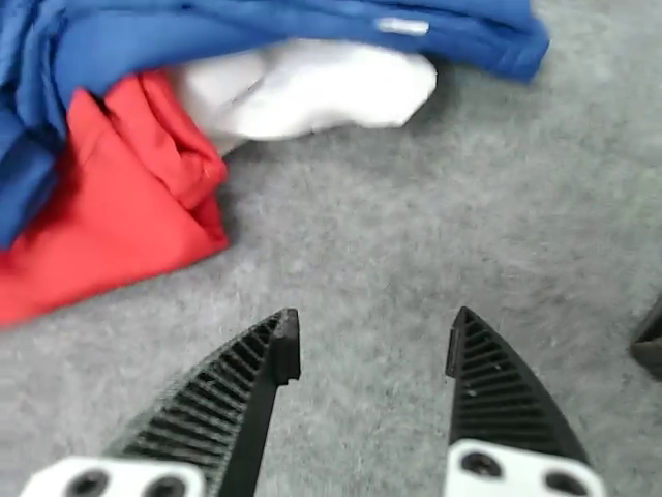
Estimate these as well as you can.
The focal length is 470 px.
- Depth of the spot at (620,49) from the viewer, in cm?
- 21.2 cm.
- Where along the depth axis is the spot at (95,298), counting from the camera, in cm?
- 21.0 cm.
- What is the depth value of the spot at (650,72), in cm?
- 21.0 cm.
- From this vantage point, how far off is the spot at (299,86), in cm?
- 19.5 cm.
